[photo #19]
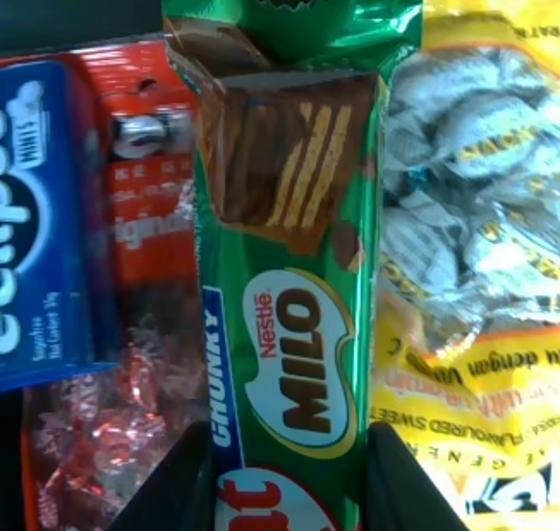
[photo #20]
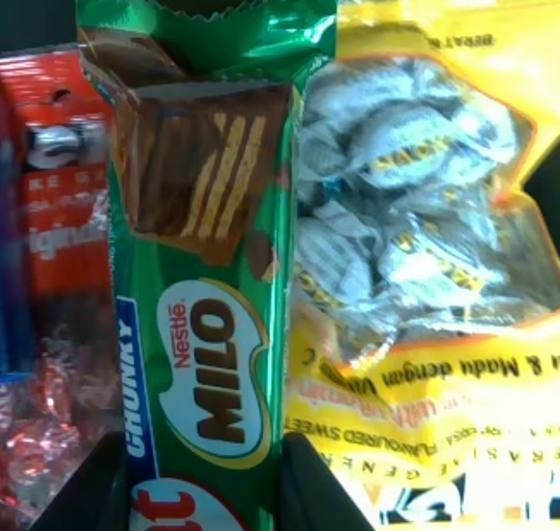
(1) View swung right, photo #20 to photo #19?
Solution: No.
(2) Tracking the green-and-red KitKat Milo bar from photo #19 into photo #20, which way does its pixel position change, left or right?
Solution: Left.
